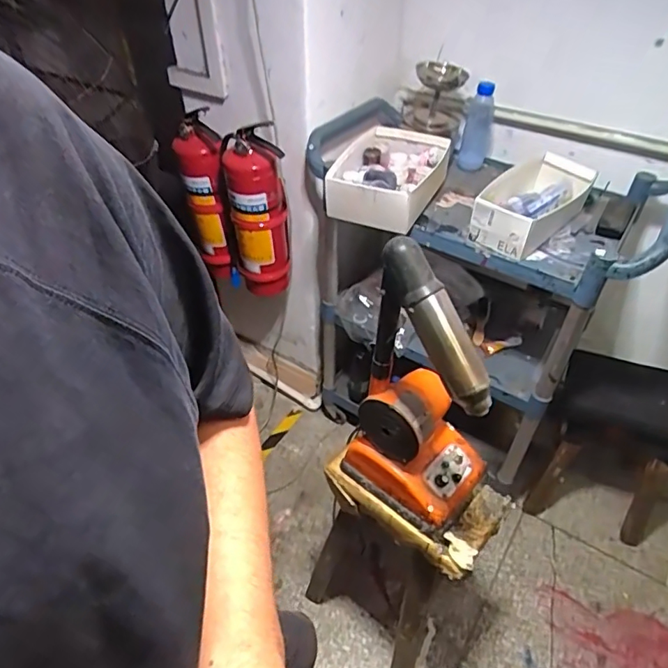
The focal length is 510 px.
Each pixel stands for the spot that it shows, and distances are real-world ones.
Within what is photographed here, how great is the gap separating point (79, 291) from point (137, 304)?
0.027m

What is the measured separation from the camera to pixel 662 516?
1.527 m

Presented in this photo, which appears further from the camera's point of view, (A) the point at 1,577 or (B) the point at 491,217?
(B) the point at 491,217

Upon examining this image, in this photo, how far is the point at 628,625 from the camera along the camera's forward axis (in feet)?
4.278

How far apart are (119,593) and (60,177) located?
0.170 m

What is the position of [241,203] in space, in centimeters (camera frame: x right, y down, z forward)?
(-21.8, -30.8, 121.1)

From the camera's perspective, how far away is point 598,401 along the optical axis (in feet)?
4.171

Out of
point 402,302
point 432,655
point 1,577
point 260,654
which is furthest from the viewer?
point 432,655

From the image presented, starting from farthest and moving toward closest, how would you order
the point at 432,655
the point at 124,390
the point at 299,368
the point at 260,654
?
1. the point at 299,368
2. the point at 432,655
3. the point at 260,654
4. the point at 124,390

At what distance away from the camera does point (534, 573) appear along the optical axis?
1.404 metres

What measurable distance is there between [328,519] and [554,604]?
0.647 metres

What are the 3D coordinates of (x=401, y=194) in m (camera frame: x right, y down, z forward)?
(0.134, -0.278, 1.022)

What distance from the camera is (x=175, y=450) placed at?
0.248 metres

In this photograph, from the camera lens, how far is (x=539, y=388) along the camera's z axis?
3.889 feet

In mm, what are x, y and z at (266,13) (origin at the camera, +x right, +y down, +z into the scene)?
(-133, -626, 1006)

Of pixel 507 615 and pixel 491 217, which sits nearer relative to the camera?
pixel 491 217

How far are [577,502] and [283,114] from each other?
4.517ft

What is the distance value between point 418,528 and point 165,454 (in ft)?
2.627

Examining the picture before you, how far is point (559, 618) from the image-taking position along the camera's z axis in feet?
4.319

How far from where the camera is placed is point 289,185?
123.2 centimetres

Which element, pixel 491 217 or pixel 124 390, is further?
pixel 491 217

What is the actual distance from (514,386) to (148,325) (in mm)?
1163

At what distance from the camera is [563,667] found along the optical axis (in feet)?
4.075
